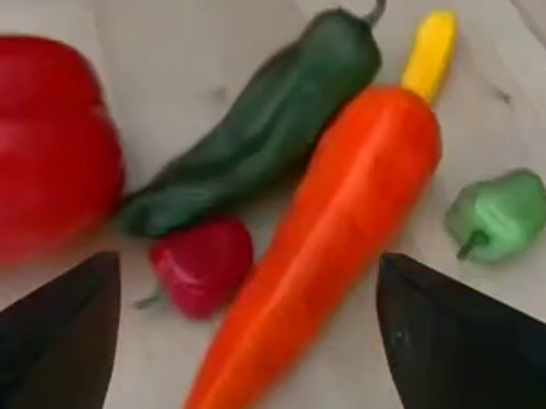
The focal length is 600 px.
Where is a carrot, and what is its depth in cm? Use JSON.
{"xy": [376, 154], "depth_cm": 19.7}
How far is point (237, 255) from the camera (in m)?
0.20
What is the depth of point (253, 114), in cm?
21.7
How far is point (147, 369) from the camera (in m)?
0.20
